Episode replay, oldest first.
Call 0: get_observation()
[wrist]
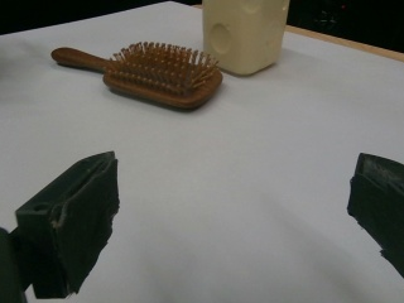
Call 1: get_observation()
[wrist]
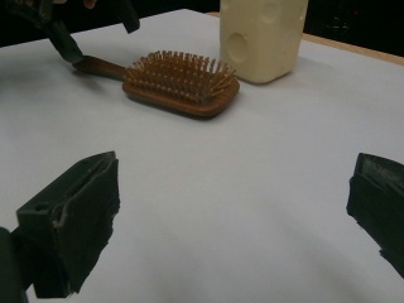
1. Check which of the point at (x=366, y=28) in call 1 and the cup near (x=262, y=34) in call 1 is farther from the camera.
the point at (x=366, y=28) in call 1
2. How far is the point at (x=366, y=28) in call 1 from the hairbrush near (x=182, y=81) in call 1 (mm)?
1874mm
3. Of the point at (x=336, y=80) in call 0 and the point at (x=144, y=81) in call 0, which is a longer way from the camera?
the point at (x=336, y=80) in call 0
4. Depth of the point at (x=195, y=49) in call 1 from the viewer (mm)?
438mm
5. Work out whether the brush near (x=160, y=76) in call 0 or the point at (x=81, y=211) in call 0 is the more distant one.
the brush near (x=160, y=76) in call 0
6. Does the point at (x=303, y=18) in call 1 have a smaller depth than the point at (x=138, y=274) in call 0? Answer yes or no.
no
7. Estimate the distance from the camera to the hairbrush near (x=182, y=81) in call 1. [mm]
284mm
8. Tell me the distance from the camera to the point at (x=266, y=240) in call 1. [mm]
174mm
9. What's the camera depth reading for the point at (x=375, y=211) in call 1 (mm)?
80mm
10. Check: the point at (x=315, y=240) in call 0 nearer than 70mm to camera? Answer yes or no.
no
